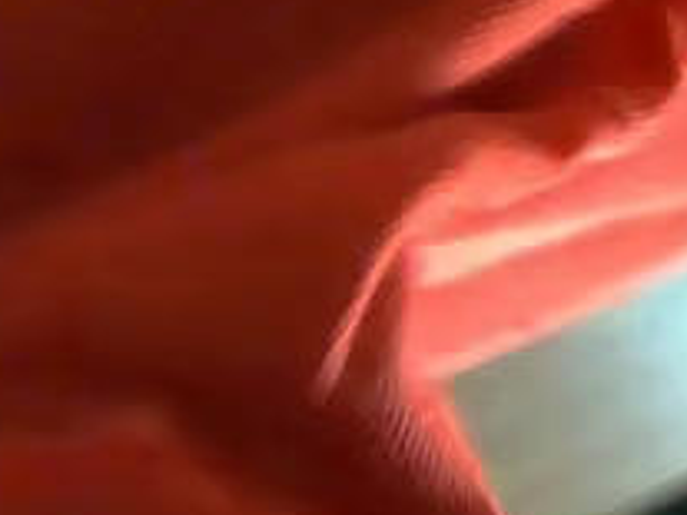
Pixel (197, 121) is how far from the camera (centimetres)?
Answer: It's roughly 14.8 cm from the lens.
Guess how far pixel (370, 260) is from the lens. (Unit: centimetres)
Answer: The camera is 14.3 cm from pixel (370, 260).
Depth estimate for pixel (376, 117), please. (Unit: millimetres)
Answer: Close to 145 mm.
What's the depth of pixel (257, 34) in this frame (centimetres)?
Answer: 14.1 cm.
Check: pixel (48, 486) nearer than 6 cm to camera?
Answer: no
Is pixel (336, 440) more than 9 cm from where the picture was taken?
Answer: yes
